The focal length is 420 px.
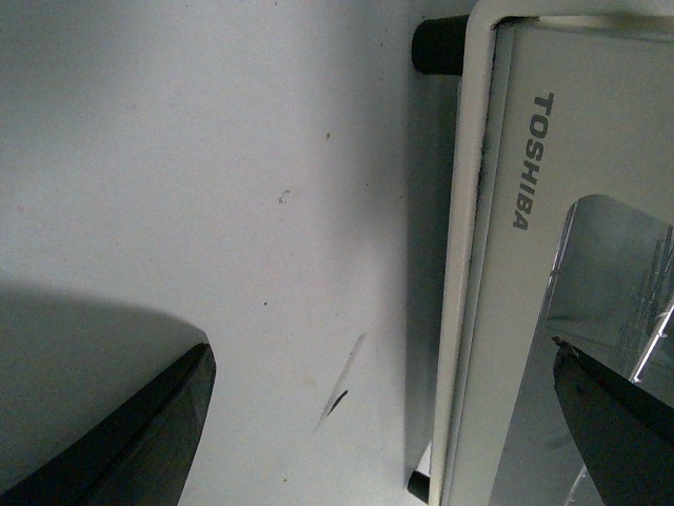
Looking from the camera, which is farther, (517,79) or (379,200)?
(379,200)

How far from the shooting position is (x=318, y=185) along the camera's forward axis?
11.8 cm

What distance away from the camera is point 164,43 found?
0.071 metres

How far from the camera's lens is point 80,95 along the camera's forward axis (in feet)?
0.207

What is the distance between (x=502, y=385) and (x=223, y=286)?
0.411 feet

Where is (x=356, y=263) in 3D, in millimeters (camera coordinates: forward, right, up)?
(149, 7, -1)

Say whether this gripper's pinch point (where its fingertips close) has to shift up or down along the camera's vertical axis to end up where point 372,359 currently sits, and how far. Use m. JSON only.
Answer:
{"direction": "down", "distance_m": 0.023}

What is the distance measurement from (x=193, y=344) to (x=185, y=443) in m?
0.021

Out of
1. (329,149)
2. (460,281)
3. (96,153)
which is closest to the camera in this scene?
(96,153)

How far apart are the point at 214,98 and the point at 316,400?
109 mm

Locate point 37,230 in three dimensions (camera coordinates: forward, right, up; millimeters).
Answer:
(63, -46, 4)

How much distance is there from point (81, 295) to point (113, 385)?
21mm

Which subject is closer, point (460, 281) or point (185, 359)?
point (185, 359)

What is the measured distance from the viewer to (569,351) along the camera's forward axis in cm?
9.3

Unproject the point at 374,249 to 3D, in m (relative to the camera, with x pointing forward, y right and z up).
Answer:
(0.157, 0.014, 0.004)

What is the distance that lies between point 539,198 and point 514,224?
0.040ft

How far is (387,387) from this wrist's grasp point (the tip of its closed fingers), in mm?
118

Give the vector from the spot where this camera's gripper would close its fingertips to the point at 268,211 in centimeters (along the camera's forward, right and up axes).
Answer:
(0.2, -2.6, 3.3)

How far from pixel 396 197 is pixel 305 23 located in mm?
77

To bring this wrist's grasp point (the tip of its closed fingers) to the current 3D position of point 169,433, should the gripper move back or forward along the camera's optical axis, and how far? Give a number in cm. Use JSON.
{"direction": "back", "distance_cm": 2.2}

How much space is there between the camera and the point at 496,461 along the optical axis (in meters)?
0.199

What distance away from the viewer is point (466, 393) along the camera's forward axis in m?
0.188

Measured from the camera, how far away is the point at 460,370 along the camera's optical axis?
0.596ft

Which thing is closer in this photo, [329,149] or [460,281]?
[329,149]

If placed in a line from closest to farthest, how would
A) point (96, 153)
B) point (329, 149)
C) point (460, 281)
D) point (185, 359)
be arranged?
point (96, 153), point (185, 359), point (329, 149), point (460, 281)

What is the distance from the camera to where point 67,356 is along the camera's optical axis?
0.073 meters

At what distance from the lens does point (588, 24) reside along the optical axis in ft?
0.312
